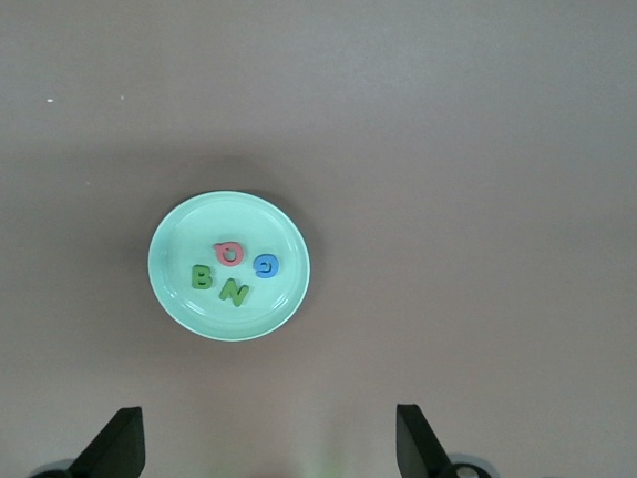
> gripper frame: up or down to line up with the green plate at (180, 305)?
Down.
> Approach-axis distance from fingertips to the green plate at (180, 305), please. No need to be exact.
0.39 m.
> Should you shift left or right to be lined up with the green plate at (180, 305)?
Left.
